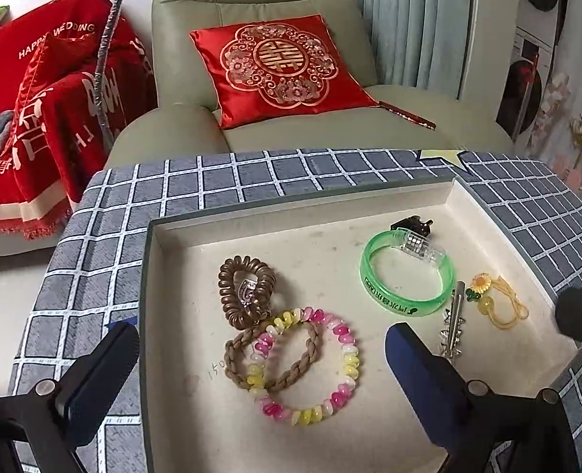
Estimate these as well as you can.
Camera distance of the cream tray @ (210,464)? 0.121 m.
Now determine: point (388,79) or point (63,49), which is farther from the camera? Point (388,79).
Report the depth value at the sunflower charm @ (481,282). 0.198 m.
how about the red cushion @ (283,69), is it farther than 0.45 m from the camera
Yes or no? Yes.
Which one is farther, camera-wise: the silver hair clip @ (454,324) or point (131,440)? The silver hair clip @ (454,324).
